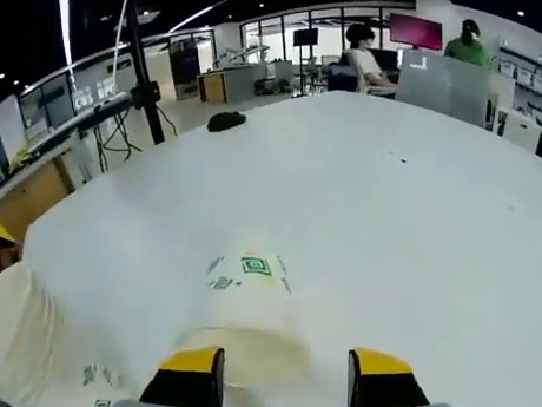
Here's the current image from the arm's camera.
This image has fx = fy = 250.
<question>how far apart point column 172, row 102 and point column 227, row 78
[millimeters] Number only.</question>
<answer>2158</answer>
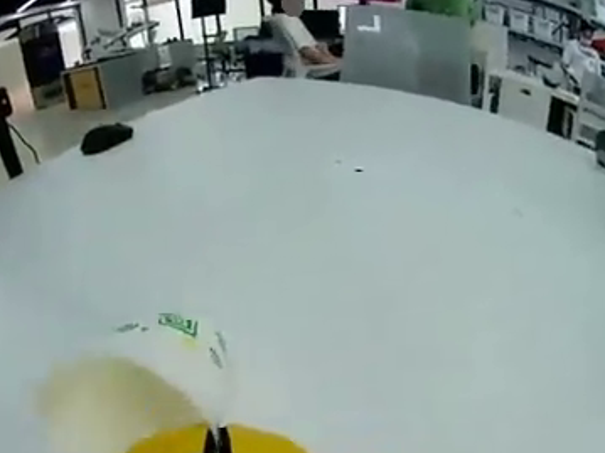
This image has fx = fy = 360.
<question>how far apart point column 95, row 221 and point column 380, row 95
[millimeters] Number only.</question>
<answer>705</answer>
